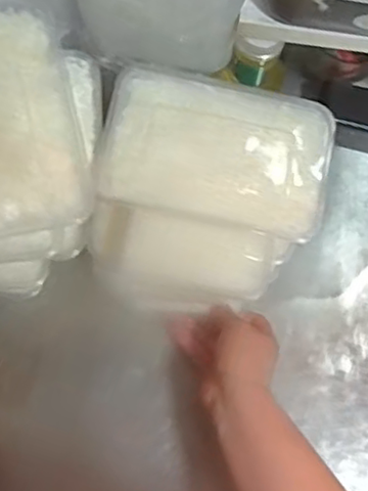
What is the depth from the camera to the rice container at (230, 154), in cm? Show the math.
Edges: (104, 127), (326, 178)
Physical size parallel to the image plane: about 17.5 cm
Size in pixels = sqrt((326 - 104)^2 + (178 - 127)^2) = 228 px
Focal length: about 660 px
Depth = focal length * physical size / size in pixels = 660 * 17.5 / 228 = 50.7 cm
